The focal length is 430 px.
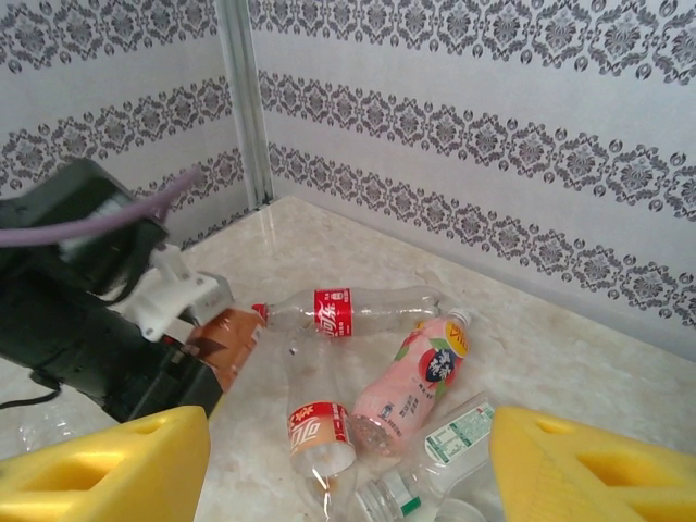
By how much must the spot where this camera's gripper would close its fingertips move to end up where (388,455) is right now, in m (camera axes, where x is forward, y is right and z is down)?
(0.321, 0.039, 0.149)

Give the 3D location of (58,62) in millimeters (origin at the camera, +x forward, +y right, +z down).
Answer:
(548, -376, -263)

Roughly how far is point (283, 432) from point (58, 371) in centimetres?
24.7

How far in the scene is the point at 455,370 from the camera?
476 millimetres

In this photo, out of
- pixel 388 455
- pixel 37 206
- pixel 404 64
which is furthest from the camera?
pixel 404 64

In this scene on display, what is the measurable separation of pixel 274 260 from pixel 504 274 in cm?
36.3

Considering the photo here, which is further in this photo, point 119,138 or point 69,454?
point 119,138

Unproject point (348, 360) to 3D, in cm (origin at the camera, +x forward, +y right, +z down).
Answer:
(53.5, 0.0, 11.8)

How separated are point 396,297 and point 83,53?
0.528m

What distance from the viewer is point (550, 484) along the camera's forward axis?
0.225 feet

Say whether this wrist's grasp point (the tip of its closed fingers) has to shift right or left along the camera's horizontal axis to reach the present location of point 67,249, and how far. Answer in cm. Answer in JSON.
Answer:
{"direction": "left", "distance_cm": 16.1}

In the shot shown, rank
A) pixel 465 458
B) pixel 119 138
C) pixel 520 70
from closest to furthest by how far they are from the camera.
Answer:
pixel 465 458, pixel 520 70, pixel 119 138

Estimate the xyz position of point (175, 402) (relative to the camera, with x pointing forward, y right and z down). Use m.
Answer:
(0.313, -0.127, 0.101)

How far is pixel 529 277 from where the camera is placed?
2.055 ft

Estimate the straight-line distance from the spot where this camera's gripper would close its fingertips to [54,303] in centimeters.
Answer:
24.0

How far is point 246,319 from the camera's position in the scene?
376 millimetres

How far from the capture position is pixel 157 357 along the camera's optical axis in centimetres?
31.4

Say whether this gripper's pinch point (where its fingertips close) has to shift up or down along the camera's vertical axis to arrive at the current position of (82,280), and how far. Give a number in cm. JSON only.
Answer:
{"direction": "up", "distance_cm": 2.7}

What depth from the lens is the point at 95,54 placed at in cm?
57.9

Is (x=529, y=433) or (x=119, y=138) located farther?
(x=119, y=138)

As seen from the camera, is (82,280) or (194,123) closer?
(82,280)

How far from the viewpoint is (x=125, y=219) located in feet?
0.813

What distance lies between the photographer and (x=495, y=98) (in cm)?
53.3

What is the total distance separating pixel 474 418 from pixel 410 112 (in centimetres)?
42.5

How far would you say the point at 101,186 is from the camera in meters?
0.245

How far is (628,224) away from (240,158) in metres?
0.666

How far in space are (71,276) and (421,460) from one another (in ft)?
1.027
